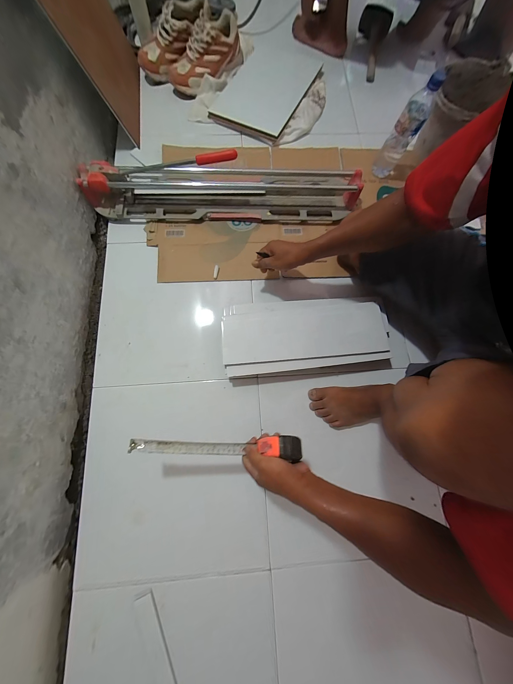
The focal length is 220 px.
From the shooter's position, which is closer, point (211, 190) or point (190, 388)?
point (190, 388)

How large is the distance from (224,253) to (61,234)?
1.269 ft

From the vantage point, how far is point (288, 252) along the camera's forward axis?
496 mm

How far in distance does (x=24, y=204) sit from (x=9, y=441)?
0.453 m

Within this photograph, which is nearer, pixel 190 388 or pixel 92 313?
pixel 190 388

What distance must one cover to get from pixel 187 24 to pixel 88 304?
3.129ft

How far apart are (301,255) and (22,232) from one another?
1.842 ft

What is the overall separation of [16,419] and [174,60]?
3.830ft

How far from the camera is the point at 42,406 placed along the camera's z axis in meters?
0.458

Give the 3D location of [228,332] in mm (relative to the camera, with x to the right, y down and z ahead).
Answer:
(-69, -24, 547)

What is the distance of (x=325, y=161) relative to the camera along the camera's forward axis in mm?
826

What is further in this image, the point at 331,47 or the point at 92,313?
the point at 331,47

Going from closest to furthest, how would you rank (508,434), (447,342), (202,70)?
(508,434) < (447,342) < (202,70)

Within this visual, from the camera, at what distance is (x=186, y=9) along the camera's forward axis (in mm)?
748

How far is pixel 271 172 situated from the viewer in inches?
24.74

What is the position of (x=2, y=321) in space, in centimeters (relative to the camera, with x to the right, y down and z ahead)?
(-44.2, -3.6, 39.0)

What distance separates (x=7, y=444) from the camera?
0.390 m

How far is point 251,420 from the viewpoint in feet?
1.803

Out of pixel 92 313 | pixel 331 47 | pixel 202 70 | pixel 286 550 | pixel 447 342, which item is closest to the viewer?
pixel 447 342

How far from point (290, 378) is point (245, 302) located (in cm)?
23.2

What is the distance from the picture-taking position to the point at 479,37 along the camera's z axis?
0.925 m

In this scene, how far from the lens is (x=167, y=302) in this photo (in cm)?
60.4

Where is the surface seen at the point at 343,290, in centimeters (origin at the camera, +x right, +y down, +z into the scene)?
(24.8, -14.7, 64.1)
